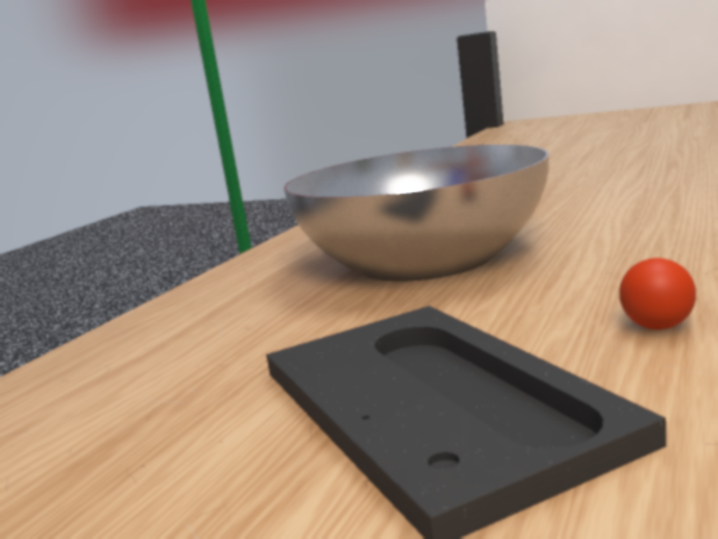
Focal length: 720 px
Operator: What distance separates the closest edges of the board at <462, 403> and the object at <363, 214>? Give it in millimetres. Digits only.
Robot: 68
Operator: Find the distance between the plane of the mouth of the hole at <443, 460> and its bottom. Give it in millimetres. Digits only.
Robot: 4
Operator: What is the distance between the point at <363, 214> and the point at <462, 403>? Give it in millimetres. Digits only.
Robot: 200
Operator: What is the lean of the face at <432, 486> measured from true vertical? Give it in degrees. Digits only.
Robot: 90
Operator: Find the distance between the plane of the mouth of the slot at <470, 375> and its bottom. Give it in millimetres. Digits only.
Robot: 13
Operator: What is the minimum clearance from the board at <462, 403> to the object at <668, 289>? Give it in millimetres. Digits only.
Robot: 76
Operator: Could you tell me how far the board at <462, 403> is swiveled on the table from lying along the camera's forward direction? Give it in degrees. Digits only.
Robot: 23
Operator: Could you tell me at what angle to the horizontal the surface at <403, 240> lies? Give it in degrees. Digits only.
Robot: 61
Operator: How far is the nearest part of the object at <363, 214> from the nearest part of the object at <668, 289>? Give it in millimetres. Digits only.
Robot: 123
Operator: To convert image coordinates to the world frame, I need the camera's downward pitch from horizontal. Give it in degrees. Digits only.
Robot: 16
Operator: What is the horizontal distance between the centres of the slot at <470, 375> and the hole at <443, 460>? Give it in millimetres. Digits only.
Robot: 82
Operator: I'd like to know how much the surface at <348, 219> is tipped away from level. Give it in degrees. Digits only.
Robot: 77
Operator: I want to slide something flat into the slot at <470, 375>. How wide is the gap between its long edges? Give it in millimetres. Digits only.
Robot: 46
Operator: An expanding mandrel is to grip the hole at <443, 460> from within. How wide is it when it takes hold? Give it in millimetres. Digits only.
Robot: 13
